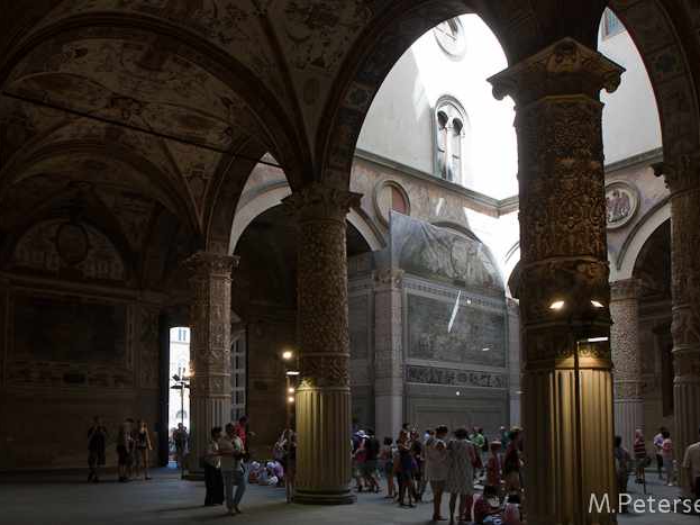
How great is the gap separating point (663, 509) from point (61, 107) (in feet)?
39.8

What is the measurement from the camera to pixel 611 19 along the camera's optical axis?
21472 millimetres

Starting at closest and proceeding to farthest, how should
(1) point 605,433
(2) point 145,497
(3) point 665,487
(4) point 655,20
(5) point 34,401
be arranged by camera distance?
(1) point 605,433, (4) point 655,20, (2) point 145,497, (3) point 665,487, (5) point 34,401

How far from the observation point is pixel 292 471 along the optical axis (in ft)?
46.1

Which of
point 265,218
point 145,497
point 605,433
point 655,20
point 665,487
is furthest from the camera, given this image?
point 265,218

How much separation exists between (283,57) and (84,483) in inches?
374

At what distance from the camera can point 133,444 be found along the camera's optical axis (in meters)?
15.6

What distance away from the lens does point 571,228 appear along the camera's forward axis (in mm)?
6969

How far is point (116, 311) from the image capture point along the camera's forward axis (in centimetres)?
2017

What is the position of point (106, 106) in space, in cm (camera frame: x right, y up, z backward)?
(-473, 303, -1385)

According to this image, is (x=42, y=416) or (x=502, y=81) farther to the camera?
(x=42, y=416)

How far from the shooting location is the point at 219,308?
15826 millimetres

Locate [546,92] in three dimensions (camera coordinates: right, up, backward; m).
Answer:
(2.00, 1.73, -7.35)

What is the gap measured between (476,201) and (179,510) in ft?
53.1

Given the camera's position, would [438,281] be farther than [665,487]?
Yes

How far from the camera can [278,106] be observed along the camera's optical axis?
12.1 metres

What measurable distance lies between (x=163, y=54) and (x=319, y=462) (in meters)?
7.10

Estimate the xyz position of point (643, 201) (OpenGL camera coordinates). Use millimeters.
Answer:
(8058, 1668, -19899)

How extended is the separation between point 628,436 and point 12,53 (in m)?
16.6

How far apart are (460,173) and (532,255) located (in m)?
17.0

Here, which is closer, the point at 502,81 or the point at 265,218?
the point at 502,81

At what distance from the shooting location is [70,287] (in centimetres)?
1934

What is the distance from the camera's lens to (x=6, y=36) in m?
9.45
